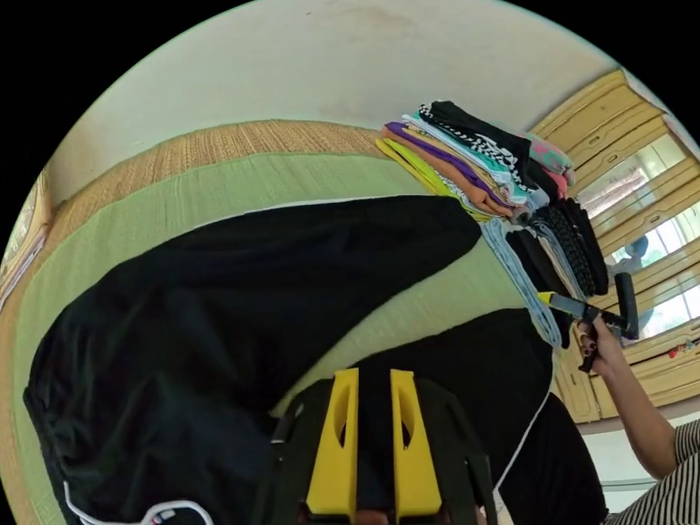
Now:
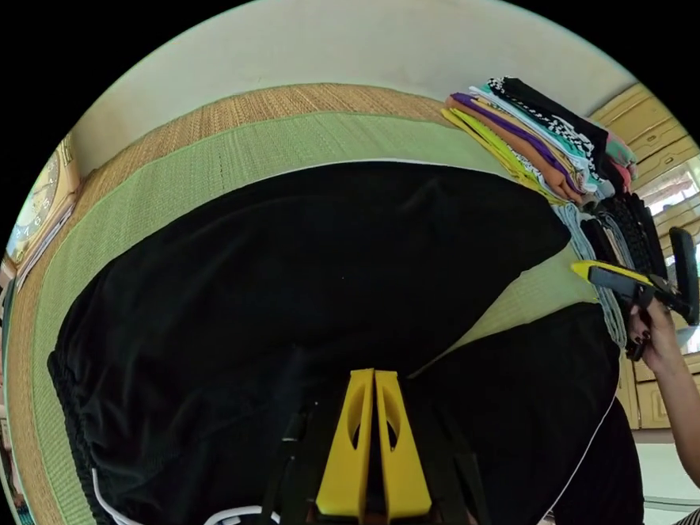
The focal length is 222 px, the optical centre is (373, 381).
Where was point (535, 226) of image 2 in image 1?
[454, 244]
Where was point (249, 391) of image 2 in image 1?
[182, 412]
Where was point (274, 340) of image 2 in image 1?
[199, 370]
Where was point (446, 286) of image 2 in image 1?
[347, 313]
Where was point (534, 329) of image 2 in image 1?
[443, 341]
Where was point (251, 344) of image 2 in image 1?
[182, 374]
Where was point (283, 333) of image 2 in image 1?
[206, 365]
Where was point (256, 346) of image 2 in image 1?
[186, 376]
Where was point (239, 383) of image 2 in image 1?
[174, 406]
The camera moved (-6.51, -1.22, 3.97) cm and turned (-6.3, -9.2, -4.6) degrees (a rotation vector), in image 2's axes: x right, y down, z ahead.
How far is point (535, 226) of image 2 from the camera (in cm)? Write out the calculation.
In image 1: (454, 244)
Lens distortion: too large to triangulate
Estimated depth ≈ 31.9 cm
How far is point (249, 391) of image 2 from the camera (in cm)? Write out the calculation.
In image 1: (182, 412)
Lens distortion: too large to triangulate
Estimated depth ≈ 17.0 cm
